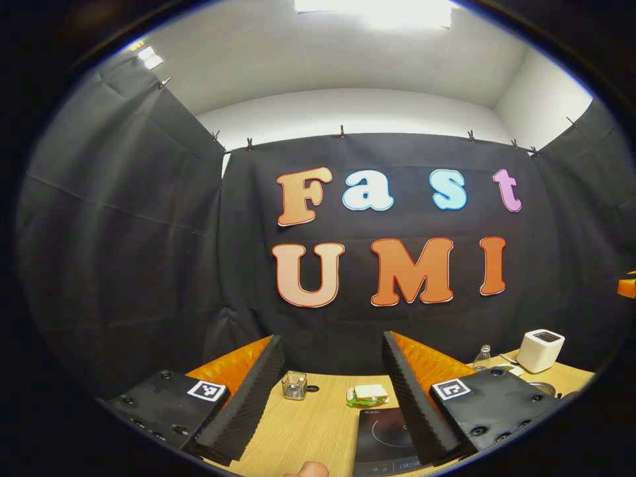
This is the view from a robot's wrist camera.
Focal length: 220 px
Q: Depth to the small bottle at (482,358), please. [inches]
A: Roughly 16.0 inches.
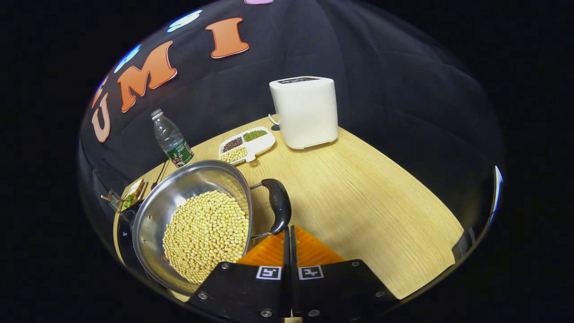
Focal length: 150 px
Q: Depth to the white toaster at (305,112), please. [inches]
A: Roughly 9.8 inches.
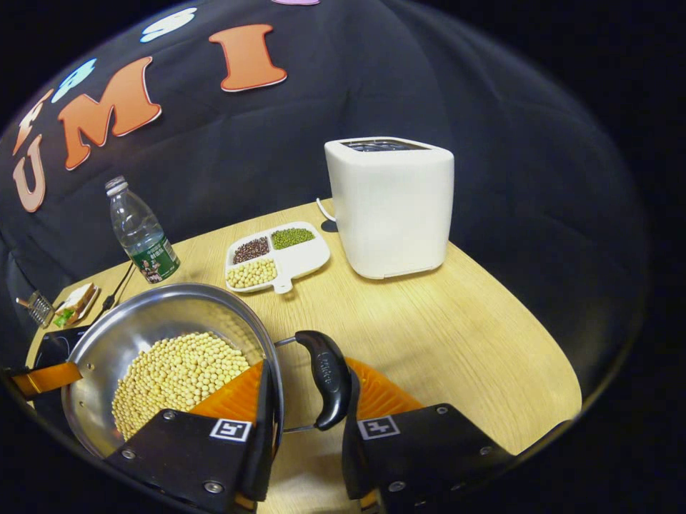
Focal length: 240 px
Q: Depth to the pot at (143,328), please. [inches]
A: Roughly 6.6 inches.
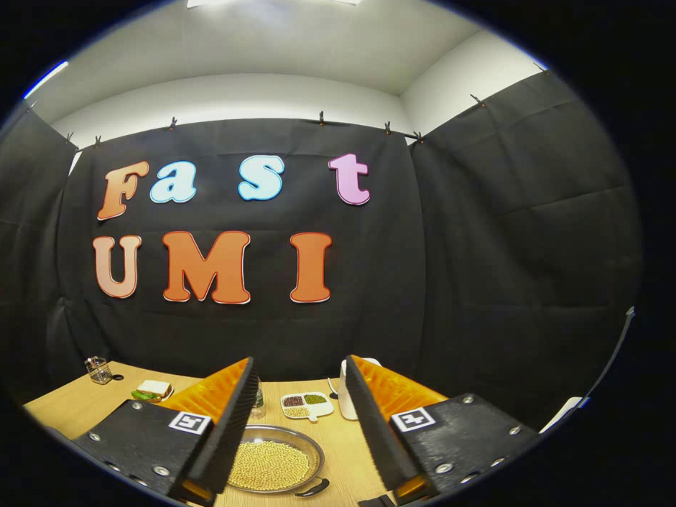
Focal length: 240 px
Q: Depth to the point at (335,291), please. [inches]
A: Roughly 37.9 inches.
